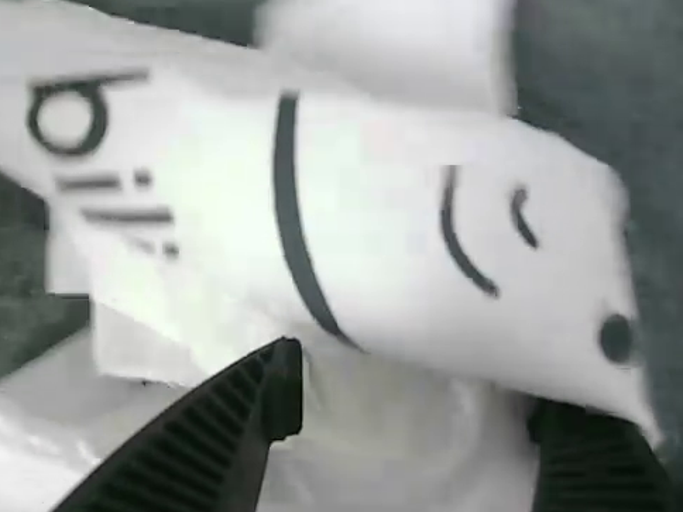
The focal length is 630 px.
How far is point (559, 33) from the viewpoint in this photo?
178 mm

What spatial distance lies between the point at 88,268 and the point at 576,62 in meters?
0.15

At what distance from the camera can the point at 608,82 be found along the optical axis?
0.594 ft

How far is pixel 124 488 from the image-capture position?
0.09 meters

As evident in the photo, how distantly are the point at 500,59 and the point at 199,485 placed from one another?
140 mm

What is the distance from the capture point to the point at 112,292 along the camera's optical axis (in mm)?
176

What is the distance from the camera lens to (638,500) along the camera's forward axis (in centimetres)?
8.6

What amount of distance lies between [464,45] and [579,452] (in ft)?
0.39

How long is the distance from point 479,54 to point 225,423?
12.4cm

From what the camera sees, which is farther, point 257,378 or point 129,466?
point 257,378

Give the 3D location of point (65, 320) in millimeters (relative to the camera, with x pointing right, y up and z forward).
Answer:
(-78, -18, 183)

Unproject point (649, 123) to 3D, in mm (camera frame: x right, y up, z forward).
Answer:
(89, 38, 184)

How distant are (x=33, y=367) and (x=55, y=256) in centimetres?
3.2

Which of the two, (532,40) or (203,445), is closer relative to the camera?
(203,445)

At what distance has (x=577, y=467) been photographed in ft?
0.31

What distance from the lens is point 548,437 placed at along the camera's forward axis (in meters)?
0.10

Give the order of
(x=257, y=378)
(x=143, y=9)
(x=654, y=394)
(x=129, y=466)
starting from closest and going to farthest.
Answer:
(x=129, y=466), (x=257, y=378), (x=143, y=9), (x=654, y=394)

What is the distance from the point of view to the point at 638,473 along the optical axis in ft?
0.30

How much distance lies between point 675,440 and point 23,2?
0.23 meters

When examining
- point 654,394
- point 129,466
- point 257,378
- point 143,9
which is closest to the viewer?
point 129,466

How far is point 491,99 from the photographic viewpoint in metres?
0.18

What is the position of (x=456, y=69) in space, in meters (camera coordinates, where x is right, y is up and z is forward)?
(0.032, 0.052, 0.176)
